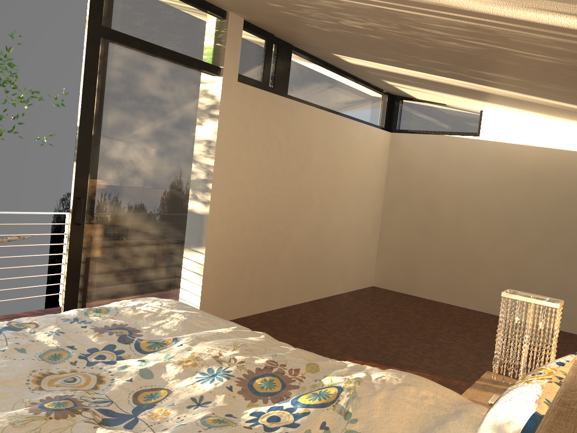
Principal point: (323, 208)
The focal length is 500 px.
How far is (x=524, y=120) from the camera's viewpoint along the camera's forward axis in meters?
5.44

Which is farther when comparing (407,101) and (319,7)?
(407,101)

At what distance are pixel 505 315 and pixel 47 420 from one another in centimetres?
182

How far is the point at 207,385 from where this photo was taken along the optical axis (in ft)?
4.95

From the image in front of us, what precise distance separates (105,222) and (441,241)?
12.9ft

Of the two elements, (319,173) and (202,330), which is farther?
(319,173)

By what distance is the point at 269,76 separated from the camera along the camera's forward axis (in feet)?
14.2

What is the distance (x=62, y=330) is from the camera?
73.4 inches

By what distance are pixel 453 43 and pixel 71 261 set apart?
270 cm

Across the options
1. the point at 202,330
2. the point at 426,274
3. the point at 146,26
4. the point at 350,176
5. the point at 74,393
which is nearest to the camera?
the point at 74,393

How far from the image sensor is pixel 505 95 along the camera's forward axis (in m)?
4.40

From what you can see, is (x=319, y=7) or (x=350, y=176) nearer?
(x=319, y=7)

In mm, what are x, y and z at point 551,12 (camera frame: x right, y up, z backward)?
(980, 845, -2139)

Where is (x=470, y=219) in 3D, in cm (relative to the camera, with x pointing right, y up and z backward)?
(170, -12, -574)

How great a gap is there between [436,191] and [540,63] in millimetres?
3008

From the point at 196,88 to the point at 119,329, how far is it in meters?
2.16

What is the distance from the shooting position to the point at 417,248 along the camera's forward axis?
6.10 metres

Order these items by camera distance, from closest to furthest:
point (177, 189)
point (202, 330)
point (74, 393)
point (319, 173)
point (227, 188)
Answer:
point (74, 393) → point (202, 330) → point (177, 189) → point (227, 188) → point (319, 173)

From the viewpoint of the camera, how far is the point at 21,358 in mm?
1579

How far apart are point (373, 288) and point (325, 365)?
4.49 metres

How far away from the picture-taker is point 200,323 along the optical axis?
216 centimetres

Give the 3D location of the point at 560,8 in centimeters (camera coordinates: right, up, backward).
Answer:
(99, 83, -207)

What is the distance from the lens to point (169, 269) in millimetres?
3681
